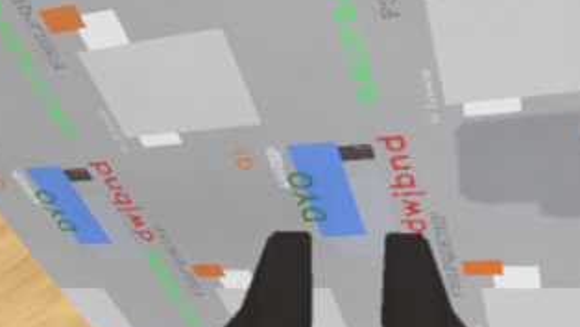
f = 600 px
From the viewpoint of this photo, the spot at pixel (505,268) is 14cm away.
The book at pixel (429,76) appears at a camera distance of 12cm.
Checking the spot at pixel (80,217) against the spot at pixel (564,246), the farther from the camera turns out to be the spot at pixel (80,217).
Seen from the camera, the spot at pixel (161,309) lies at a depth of 20cm.
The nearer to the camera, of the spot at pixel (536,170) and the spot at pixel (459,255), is the spot at pixel (536,170).
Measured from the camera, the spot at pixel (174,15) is 13cm away.
